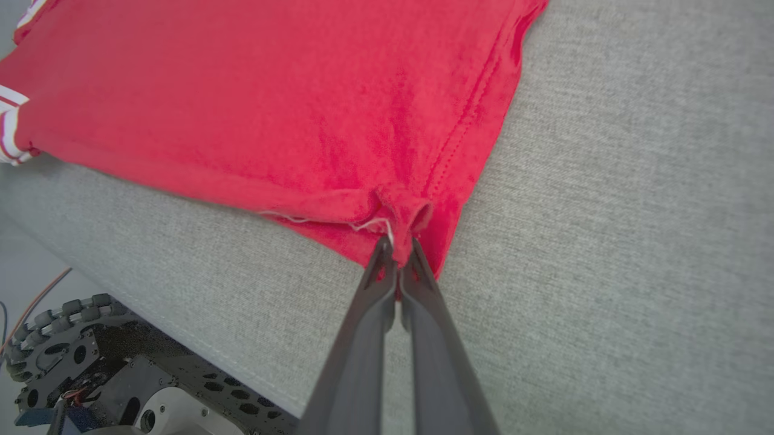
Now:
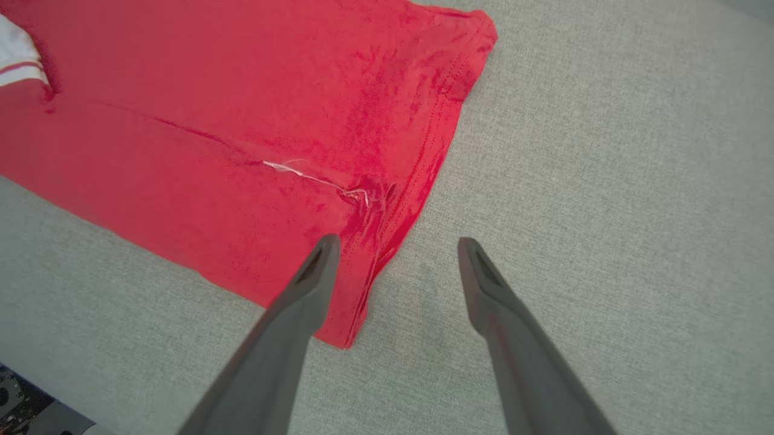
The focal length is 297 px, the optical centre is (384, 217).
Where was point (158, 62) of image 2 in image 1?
out of view
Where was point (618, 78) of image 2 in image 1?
out of view
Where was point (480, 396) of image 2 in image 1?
[713, 191]
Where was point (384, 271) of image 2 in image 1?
[524, 43]
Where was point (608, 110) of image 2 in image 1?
out of view
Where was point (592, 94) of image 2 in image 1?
out of view
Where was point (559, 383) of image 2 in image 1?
on the gripper
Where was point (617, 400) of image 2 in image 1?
out of view
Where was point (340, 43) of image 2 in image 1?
out of view
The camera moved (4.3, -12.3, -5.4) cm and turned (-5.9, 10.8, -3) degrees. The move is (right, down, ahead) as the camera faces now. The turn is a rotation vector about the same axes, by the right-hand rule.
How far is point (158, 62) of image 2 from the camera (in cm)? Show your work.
In image 1: out of view, so can't triangulate
Estimated depth ≈ 21.4 cm
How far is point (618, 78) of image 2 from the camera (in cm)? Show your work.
In image 1: out of view, so can't triangulate
Estimated depth ≈ 20.9 cm
